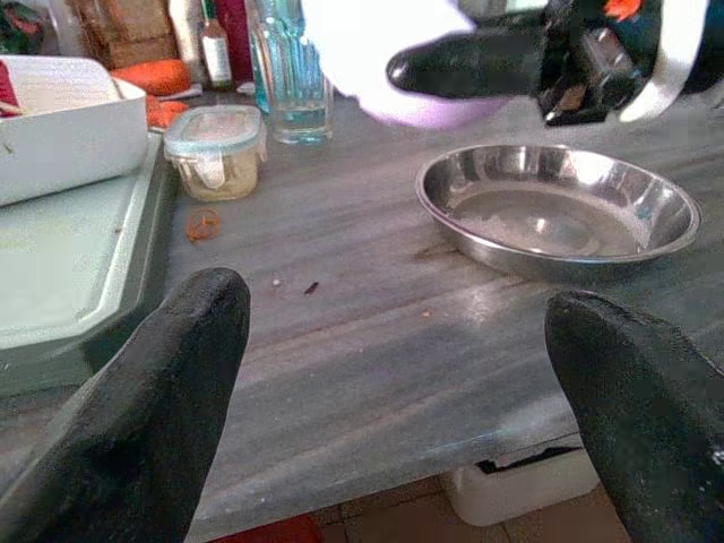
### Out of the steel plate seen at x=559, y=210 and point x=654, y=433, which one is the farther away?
My answer is the steel plate seen at x=559, y=210.

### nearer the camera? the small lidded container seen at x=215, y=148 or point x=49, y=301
That's point x=49, y=301.

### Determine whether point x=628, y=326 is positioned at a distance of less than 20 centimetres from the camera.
yep

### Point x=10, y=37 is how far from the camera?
46.9 centimetres.

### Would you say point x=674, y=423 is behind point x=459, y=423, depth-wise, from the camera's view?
nope

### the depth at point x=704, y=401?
Estimated at 6.1 centimetres.

